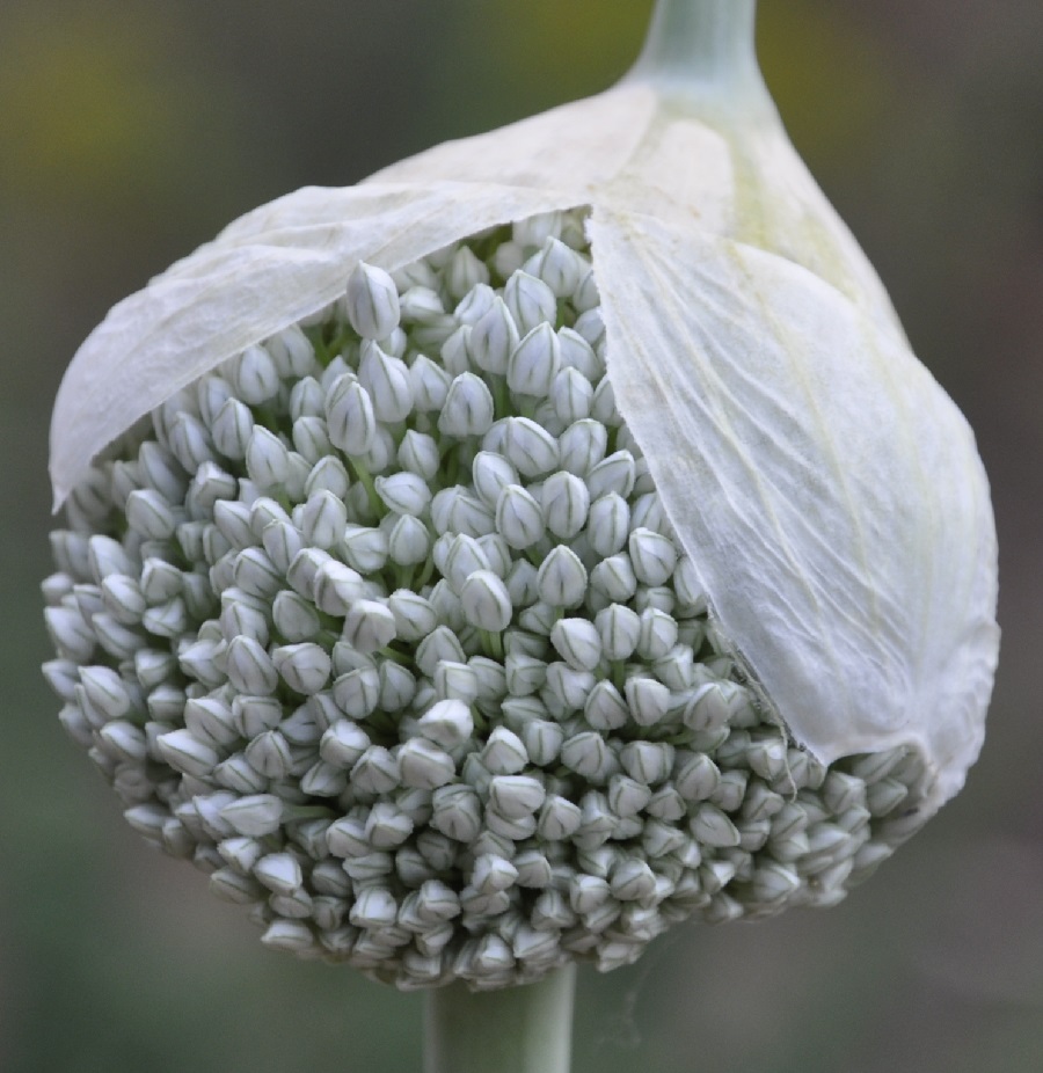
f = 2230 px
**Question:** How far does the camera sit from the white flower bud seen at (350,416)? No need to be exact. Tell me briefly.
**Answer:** 5 inches from the camera.

